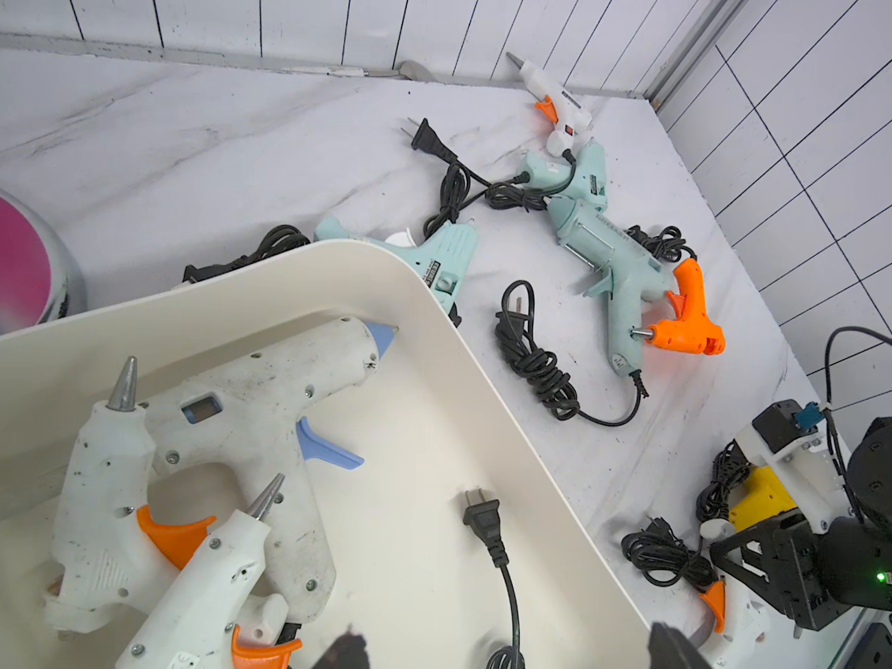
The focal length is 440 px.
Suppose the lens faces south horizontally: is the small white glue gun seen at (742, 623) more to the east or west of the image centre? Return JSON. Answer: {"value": "west"}
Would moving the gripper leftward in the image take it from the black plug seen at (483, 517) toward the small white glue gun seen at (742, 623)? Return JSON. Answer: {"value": "no"}
